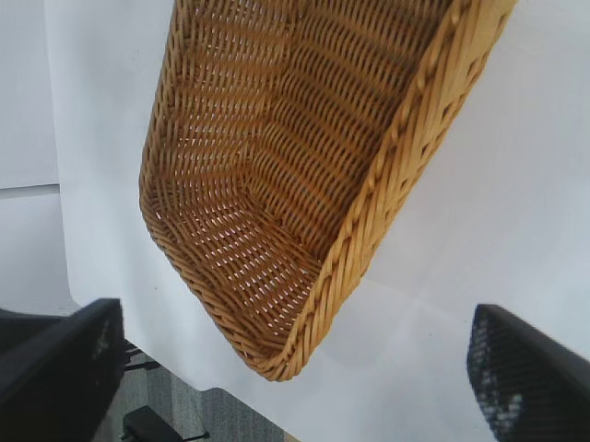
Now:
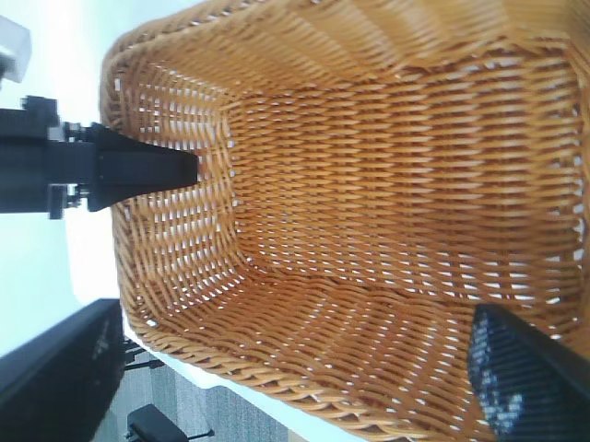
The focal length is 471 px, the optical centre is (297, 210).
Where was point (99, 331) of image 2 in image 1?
on the gripper
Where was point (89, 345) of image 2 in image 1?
on the gripper
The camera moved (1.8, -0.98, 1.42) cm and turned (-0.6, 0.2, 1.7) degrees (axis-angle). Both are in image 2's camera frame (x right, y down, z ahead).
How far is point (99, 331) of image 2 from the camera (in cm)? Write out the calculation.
Same point in image 1: it moves with the camera, so can't triangulate
Depth by eye ≈ 10.5 cm
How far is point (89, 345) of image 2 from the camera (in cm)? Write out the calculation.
Same point in image 1: it moves with the camera, so can't triangulate
Depth by eye ≈ 10.2 cm
